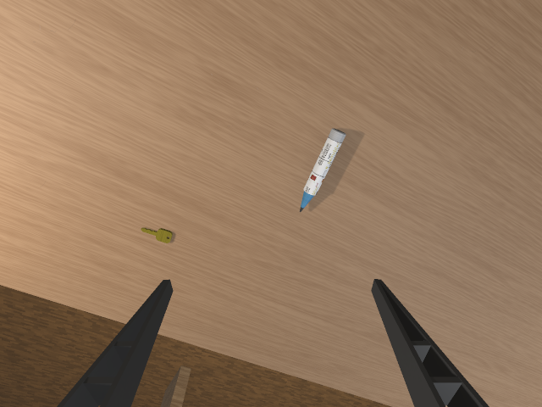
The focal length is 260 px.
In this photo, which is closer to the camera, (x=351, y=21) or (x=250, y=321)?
(x=351, y=21)

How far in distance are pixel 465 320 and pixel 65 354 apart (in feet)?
7.74

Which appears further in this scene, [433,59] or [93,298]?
[93,298]

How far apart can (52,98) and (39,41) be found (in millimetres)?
51

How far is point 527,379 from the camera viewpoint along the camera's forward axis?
515mm

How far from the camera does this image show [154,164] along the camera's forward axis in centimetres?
30.2

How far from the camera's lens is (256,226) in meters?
0.34

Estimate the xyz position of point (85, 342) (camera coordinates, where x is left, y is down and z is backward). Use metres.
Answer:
(1.239, 0.923, -1.755)

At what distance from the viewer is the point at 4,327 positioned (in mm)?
1675

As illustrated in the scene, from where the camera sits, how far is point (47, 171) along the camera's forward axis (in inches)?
11.91

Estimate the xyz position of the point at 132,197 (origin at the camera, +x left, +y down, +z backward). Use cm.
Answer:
(16.8, -0.8, -32.0)

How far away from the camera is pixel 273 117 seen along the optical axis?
0.28 metres

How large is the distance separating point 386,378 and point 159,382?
81.90 inches

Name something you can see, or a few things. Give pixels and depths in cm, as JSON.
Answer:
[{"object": "marker", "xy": [322, 165], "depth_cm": 29.0}, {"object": "key", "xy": [160, 234], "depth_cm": 34.1}]

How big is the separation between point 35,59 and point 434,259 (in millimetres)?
522

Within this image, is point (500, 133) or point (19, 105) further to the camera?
point (500, 133)

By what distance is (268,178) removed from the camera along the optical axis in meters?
0.31

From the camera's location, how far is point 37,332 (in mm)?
1703
